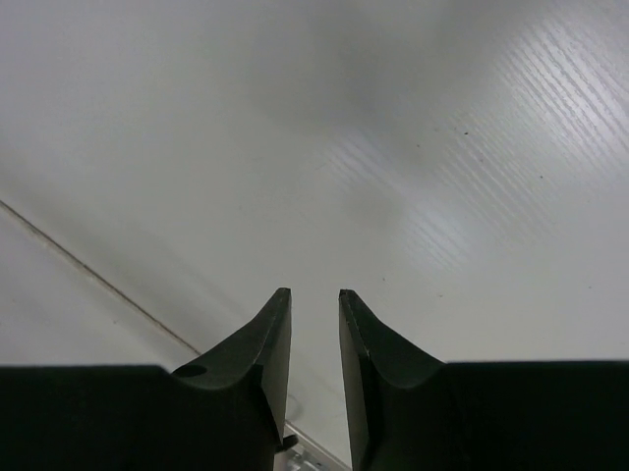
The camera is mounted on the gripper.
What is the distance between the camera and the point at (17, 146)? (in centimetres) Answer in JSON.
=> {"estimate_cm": 32.3}
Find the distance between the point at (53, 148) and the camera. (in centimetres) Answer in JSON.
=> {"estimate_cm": 31.0}
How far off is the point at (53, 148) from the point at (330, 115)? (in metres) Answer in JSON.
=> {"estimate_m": 0.238}
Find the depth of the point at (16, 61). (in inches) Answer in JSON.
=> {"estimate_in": 10.8}
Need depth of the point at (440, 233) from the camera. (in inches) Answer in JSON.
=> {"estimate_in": 9.7}
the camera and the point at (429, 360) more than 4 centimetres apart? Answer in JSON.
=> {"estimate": true}
